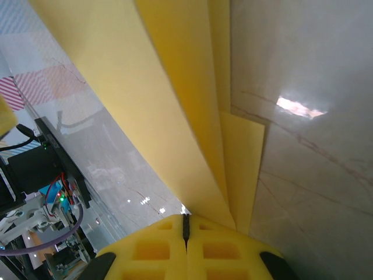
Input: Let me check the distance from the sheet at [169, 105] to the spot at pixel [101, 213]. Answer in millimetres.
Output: 289 mm.
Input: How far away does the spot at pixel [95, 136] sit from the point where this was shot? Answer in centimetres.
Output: 16.3 cm.
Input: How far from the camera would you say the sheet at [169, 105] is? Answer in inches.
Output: 2.3 in.
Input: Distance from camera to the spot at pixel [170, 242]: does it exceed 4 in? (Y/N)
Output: N.
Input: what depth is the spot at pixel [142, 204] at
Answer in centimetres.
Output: 14.4 cm.
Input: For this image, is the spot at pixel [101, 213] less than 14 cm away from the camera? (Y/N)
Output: N.
